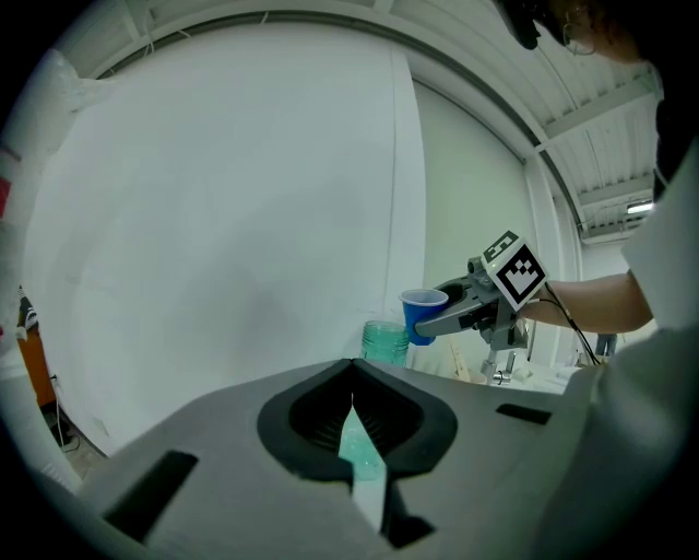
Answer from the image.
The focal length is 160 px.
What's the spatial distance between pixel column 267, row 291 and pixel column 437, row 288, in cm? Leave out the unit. 30.6
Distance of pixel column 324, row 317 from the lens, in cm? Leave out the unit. 30.4
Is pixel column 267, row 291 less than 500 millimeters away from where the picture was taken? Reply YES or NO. YES
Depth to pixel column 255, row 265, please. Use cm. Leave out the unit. 27.6
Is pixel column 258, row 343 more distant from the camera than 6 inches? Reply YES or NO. YES
